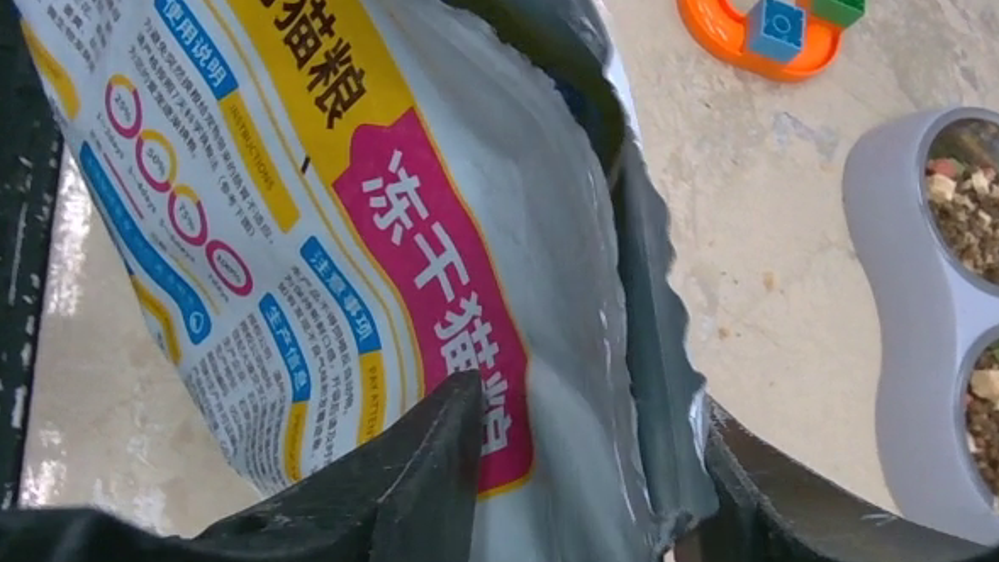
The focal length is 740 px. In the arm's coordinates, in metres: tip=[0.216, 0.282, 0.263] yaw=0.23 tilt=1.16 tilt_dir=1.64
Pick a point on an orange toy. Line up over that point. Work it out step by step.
Orange toy: at (714, 21)
Spot straight below the gripper: (567, 429)
Offset right in the image: about 0.179 m
Offset up in the image: about 0.310 m
Image right, in the arm's axes = (cos(yaw), sin(yaw)) = (cos(0.23), sin(0.23)) = (0.974, 0.228)
Image up, in the arm's axes = (-sin(yaw), cos(yaw)) = (-0.228, 0.974)
Move = offset right * image right + offset up * image up = 0.179 * (0.974, 0.228) + 0.310 * (-0.228, 0.974) = (0.104, 0.343) m
Target = tip + move = (0.216, 0.282) + (0.104, 0.343) = (0.320, 0.625) m
Distance to move = sqrt(0.104^2 + 0.343^2) = 0.358 m
Lined up already (within 0.02 m)? 0.358 >= 0.02, so no
